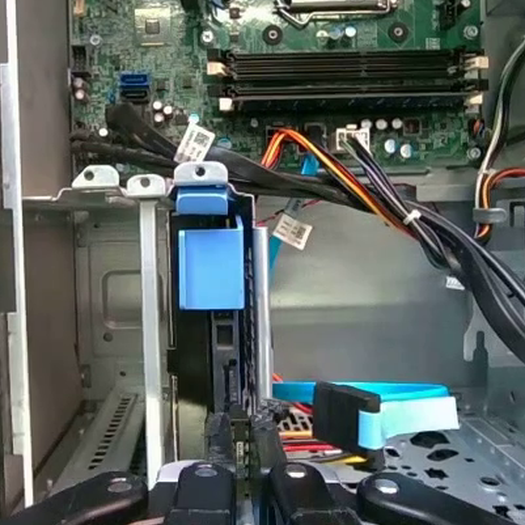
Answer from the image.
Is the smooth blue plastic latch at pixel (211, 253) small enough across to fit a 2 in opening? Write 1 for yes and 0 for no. 1
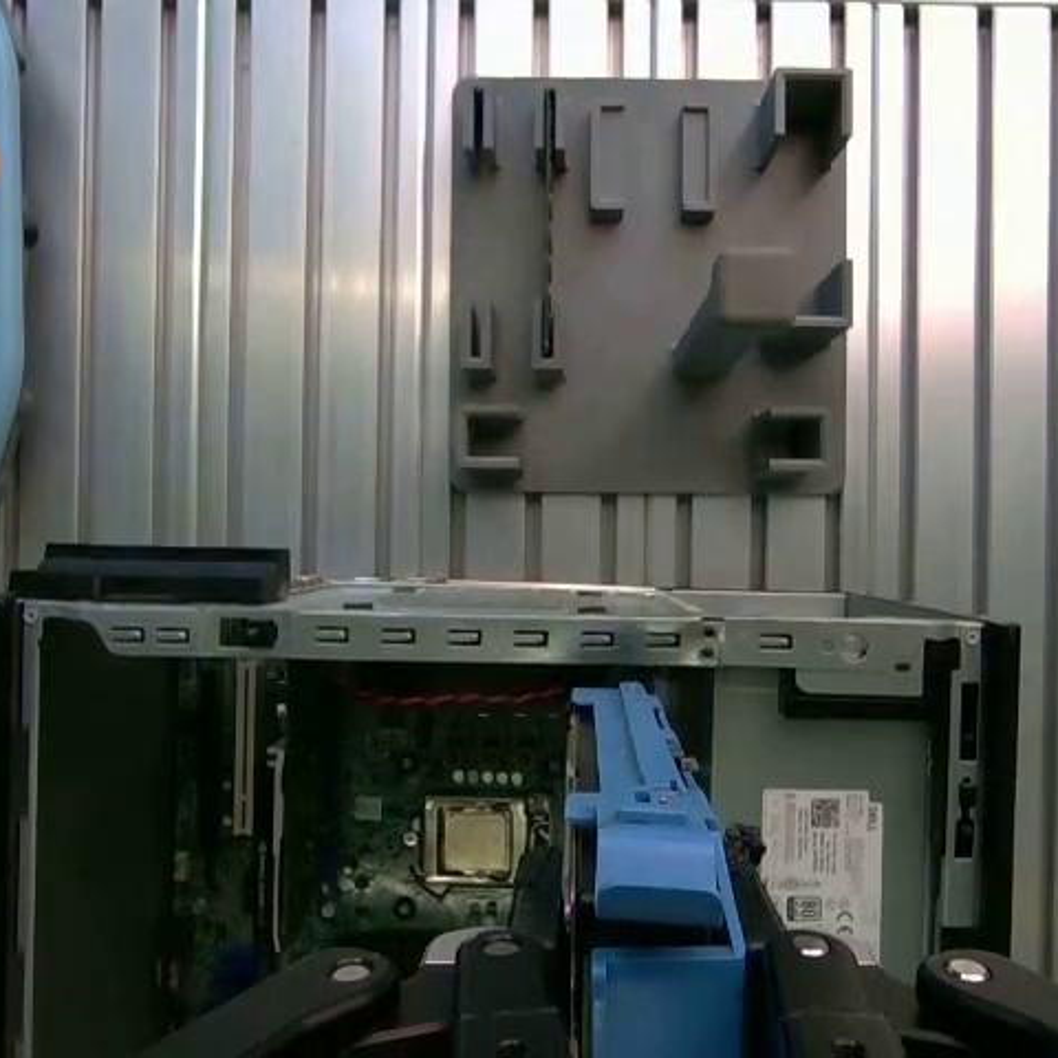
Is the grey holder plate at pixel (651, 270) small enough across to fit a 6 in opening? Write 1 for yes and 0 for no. 0
